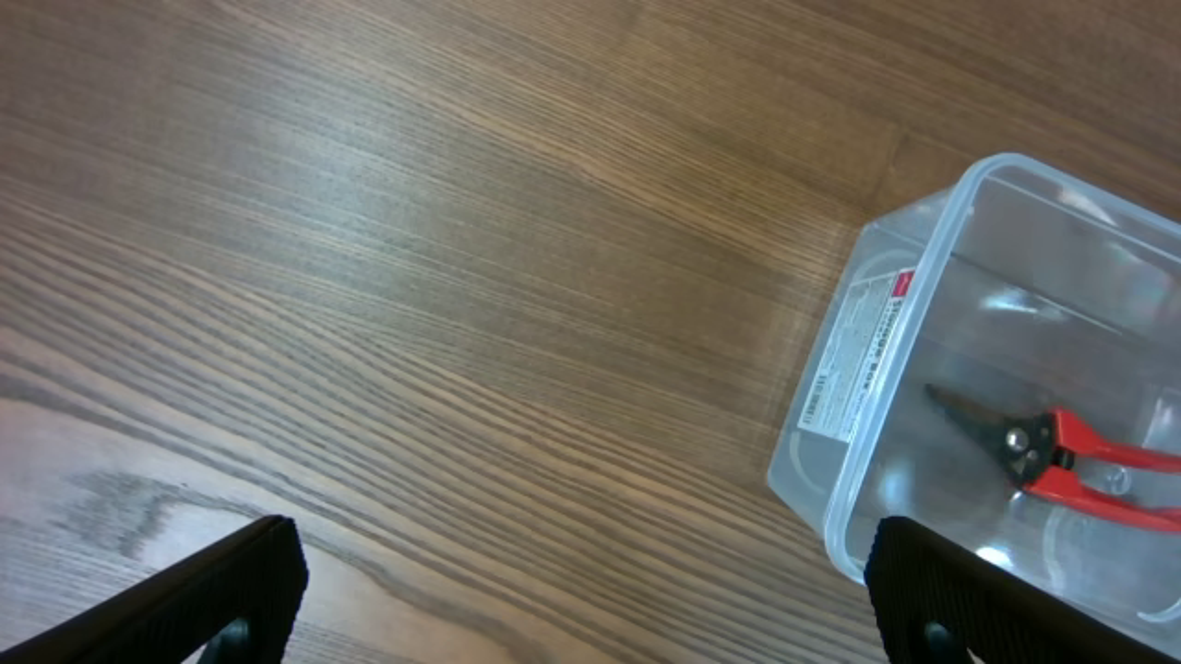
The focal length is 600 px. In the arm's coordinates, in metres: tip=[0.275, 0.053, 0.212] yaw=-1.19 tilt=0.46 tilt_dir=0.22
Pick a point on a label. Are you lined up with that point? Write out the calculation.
Label: at (875, 296)
Where the gripper would land: (554, 398)
Error right in the picture ≈ 0.139 m
Error up in the picture ≈ 0.052 m
Picture right, in the arm's axes = (cos(yaw), sin(yaw)) = (cos(-1.19), sin(-1.19)) = (0.372, -0.928)
Picture up, in the arm's axes = (-sin(yaw), cos(yaw)) = (0.928, 0.372)
Move = error right × picture right + error up × picture up = 0.139 × (0.372, -0.928) + 0.052 × (0.928, 0.372) = (0.100, -0.110) m
New position = tip + move = (0.275, 0.053) + (0.100, -0.110) = (0.375, -0.057) m
Distance to move = √(0.100² + (-0.110)²) = 0.149 m
Lined up (within 0.02 m)? 0.149 ≥ 0.02, so no
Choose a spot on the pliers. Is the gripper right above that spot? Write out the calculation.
Pliers: at (1036, 445)
Where the gripper would land: (554, 398)
Error right in the picture ≈ 0.266 m
Error up in the picture ≈ -0.026 m
Picture right, in the arm's axes = (cos(yaw), sin(yaw)) = (cos(-1.19), sin(-1.19)) = (0.372, -0.928)
Picture up, in the arm's axes = (-sin(yaw), cos(yaw)) = (0.928, 0.372)
Move = error right × picture right + error up × picture up = 0.266 × (0.372, -0.928) + (-0.026) × (0.928, 0.372) = (0.075, -0.257) m
New position = tip + move = (0.275, 0.053) + (0.075, -0.257) = (0.350, -0.204) m
Distance to move = √(0.075² + (-0.257)²) = 0.268 m
Lined up (within 0.02 m)? 0.268 ≥ 0.02, so no
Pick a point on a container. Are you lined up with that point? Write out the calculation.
Container: at (1006, 301)
Where the gripper would land: (554, 398)
Error right in the picture ≈ 0.259 m
Error up in the picture ≈ 0.056 m
Picture right, in the arm's axes = (cos(yaw), sin(yaw)) = (cos(-1.19), sin(-1.19)) = (0.372, -0.928)
Picture up, in the arm's axes = (-sin(yaw), cos(yaw)) = (0.928, 0.372)
Move = error right × picture right + error up × picture up = 0.259 × (0.372, -0.928) + 0.056 × (0.928, 0.372) = (0.148, -0.220) m
New position = tip + move = (0.275, 0.053) + (0.148, -0.220) = (0.423, -0.167) m
Distance to move = √(0.148² + (-0.220)²) = 0.265 m
Lined up (within 0.02 m)? 0.265 ≥ 0.02, so no
